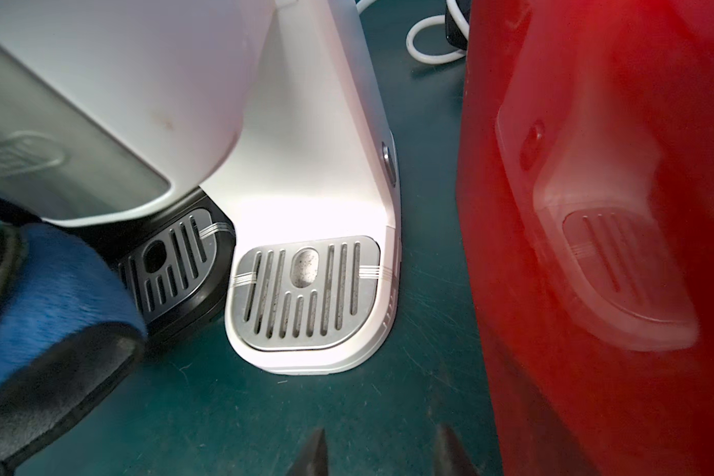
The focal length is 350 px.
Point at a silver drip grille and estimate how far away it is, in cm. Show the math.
Location: (302, 293)
Edge pixels: (231, 304), (376, 288)
Span in pixels = sqrt((376 - 231)**2 + (304 - 288)**2) = 146 px
Actual span ~ 10.0 cm
Depth = focal length * actual span / span in pixels = 350 * 10.0 / 146 = 24.0 cm
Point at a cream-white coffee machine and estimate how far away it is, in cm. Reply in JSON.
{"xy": [162, 106], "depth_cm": 8.3}
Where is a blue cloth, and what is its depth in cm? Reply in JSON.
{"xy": [70, 295], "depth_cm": 15.2}
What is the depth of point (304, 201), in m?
0.223
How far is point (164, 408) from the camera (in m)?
0.235
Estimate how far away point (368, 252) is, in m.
0.229
